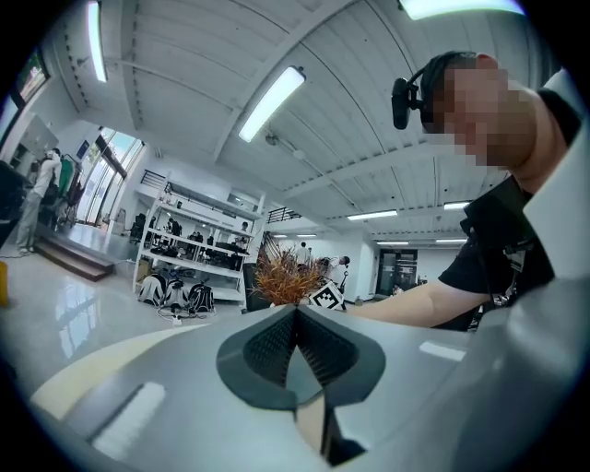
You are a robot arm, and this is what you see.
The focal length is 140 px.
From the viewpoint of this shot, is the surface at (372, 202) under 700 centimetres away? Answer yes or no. Yes
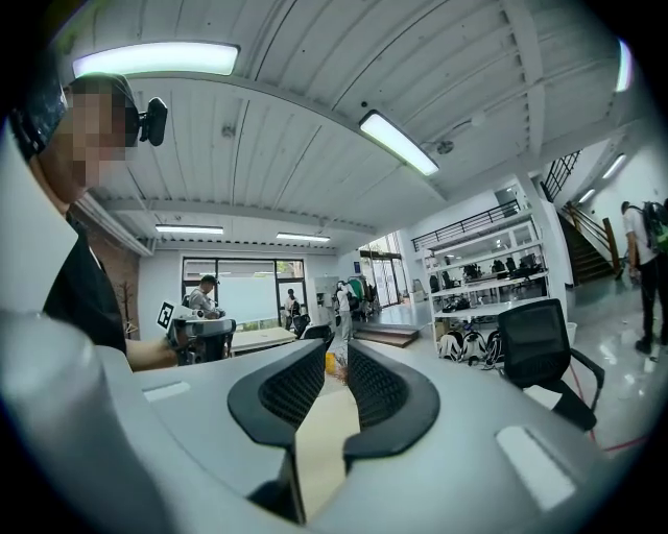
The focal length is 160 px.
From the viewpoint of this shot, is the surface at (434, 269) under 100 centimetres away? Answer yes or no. No
